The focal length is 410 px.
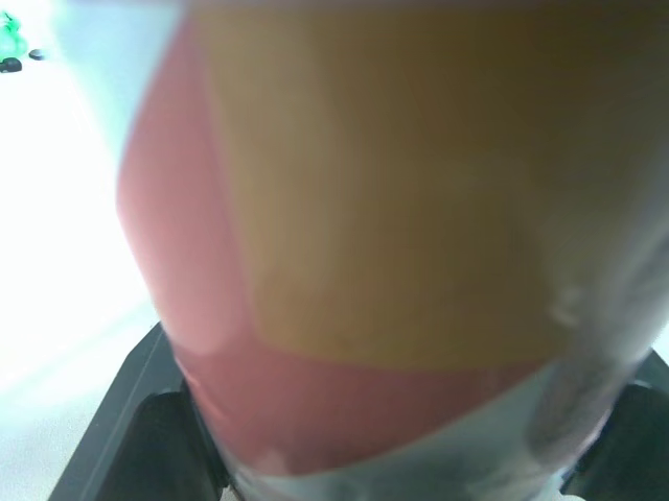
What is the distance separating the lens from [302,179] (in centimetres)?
5.0

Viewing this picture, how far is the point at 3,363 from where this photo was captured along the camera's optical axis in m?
0.122

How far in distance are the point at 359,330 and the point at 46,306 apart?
0.141 meters

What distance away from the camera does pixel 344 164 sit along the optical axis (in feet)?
0.156

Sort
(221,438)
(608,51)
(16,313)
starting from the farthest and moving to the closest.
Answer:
(16,313) → (221,438) → (608,51)

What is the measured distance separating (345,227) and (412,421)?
2.6 centimetres

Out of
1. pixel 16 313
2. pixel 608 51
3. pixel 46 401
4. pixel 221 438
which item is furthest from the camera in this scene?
pixel 16 313

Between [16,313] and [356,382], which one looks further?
[16,313]

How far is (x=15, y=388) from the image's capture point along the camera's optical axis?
11.5 centimetres

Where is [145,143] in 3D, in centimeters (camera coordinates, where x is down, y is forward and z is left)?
(-1.7, 6.5, 3.0)

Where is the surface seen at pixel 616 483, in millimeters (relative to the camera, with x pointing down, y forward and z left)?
(37, 63, -44)

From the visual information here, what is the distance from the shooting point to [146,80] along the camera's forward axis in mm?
63

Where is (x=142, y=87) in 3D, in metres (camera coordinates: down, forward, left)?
(-0.026, 0.064, 0.031)

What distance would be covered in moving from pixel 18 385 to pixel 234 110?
0.116 meters

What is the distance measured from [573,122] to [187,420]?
6.5 cm

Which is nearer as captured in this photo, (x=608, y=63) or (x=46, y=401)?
(x=608, y=63)

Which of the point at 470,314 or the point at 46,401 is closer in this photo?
the point at 470,314

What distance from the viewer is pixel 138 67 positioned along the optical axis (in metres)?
0.065

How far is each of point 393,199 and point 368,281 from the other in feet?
0.033

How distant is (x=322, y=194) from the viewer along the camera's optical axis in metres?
0.049

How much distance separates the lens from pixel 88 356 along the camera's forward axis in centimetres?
12.4

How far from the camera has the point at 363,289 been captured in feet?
0.163

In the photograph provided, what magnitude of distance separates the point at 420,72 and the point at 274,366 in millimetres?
41
